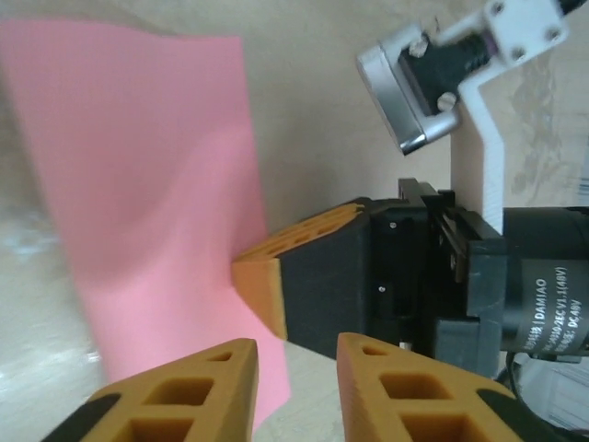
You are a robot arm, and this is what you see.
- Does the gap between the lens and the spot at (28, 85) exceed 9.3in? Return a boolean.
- False
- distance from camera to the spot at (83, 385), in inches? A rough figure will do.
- 5in
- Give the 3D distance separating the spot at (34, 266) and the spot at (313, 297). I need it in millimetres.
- 98mm
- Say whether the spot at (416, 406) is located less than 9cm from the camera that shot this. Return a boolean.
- True
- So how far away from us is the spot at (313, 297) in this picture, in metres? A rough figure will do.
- 0.14m
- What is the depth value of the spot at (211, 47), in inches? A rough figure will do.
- 6in
